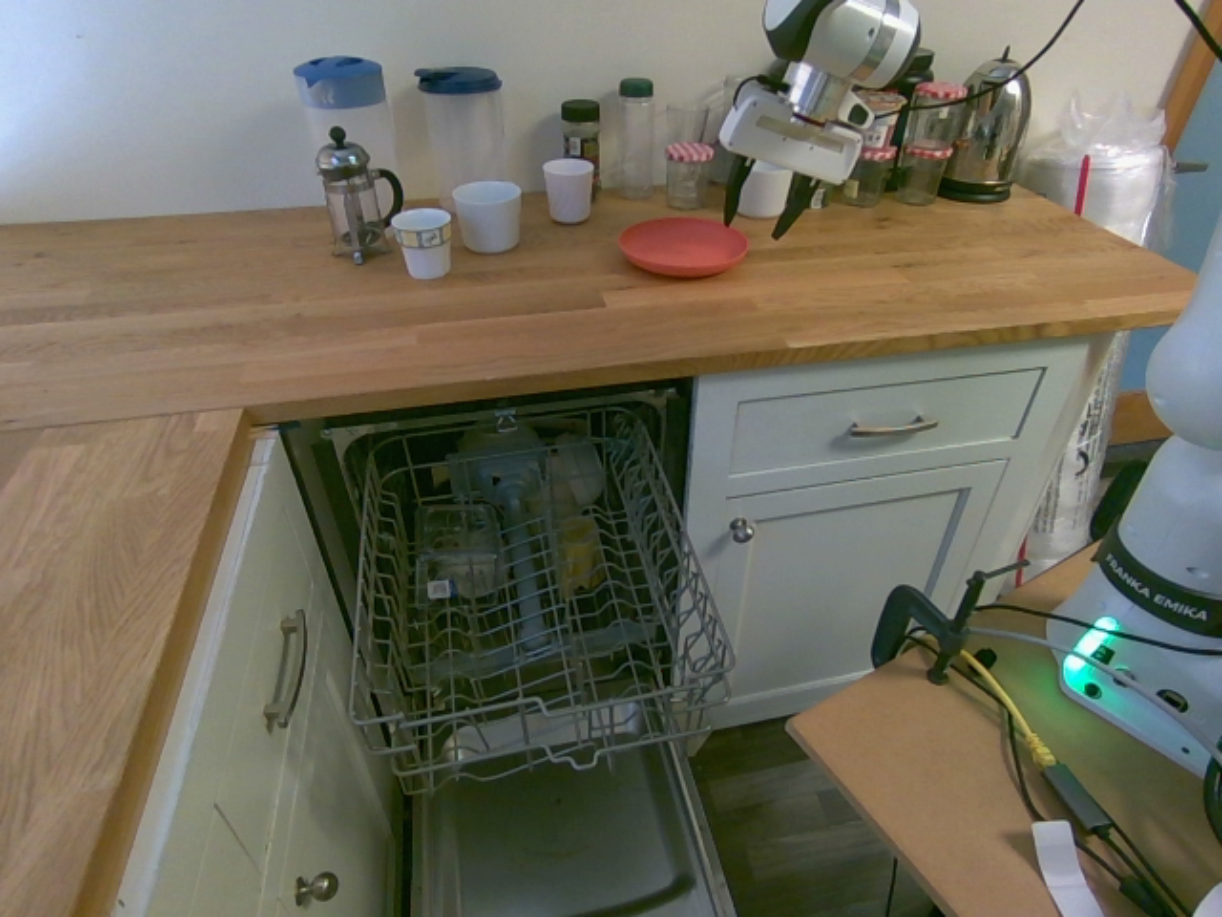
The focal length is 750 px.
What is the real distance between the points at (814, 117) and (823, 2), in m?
0.202
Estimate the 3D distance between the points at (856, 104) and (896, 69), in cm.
11.9
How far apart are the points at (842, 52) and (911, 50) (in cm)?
7.9
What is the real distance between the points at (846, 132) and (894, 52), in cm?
16.2
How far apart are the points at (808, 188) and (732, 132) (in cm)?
15.1
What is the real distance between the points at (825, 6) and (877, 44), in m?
0.087
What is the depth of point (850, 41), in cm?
82.8
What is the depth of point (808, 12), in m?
0.795
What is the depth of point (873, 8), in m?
0.819
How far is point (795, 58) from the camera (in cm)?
85.5
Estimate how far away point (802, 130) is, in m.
0.998
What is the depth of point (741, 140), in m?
0.985
